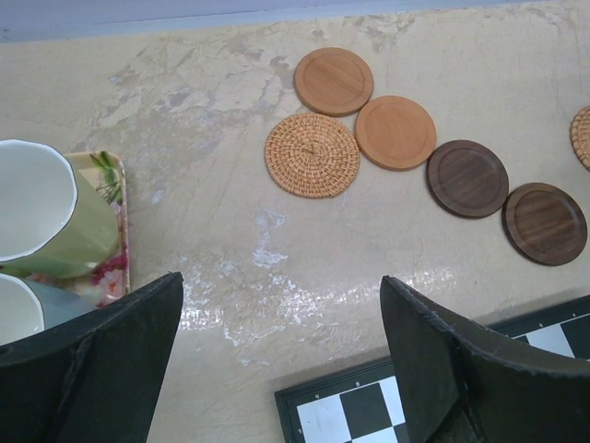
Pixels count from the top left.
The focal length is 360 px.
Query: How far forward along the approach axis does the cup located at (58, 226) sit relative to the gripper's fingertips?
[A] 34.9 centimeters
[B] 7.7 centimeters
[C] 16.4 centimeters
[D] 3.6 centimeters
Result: [B]
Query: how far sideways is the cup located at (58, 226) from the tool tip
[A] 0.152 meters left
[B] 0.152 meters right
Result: [A]
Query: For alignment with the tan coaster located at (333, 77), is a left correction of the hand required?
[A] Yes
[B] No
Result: [B]
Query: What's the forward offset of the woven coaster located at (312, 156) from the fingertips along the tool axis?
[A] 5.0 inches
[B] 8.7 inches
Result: [B]
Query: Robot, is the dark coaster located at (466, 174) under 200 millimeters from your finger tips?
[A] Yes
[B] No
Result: [B]
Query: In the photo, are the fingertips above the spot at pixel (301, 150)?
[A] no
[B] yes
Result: [A]
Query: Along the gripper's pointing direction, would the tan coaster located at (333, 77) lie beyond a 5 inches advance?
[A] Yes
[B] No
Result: [A]
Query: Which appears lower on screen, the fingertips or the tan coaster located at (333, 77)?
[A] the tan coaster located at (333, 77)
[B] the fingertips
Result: [B]
